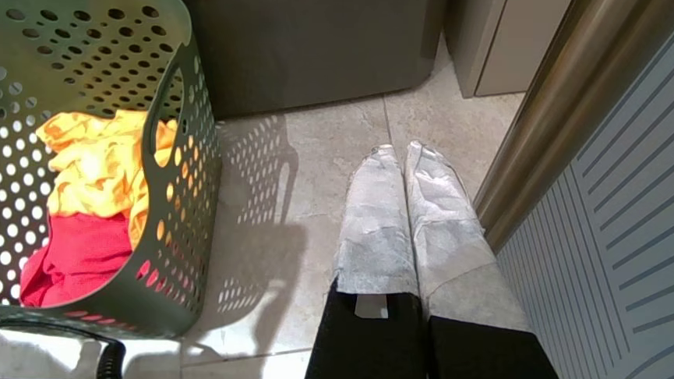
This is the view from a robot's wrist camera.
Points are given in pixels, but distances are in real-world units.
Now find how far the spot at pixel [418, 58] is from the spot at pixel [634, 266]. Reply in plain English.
In the real scene, the spot at pixel [634, 266] and the spot at pixel [418, 58] are separated by 566 mm, point to point.
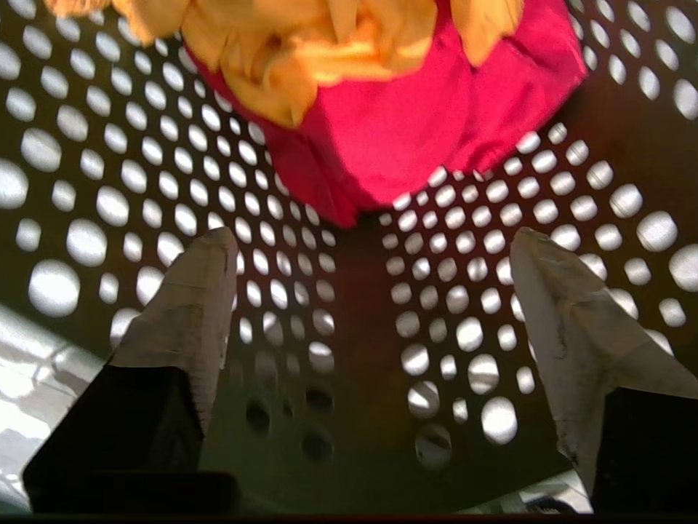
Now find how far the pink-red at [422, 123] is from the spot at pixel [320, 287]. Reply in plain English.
In the real scene, the spot at pixel [320, 287] and the pink-red at [422, 123] are separated by 143 mm, point to point.
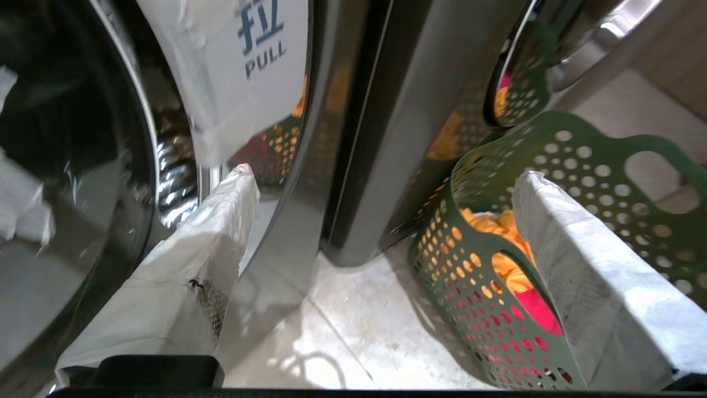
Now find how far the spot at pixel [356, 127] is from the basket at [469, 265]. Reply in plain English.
In the real scene, the basket at [469, 265] and the spot at pixel [356, 127] are separated by 244 mm, point to point.
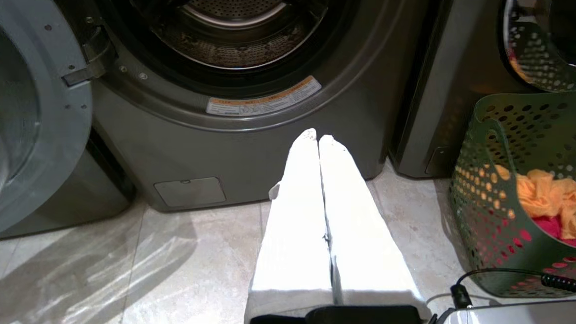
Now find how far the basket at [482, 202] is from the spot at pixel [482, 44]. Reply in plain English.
In the real scene, the spot at pixel [482, 44] and the basket at [482, 202] are separated by 305 mm, point to point.
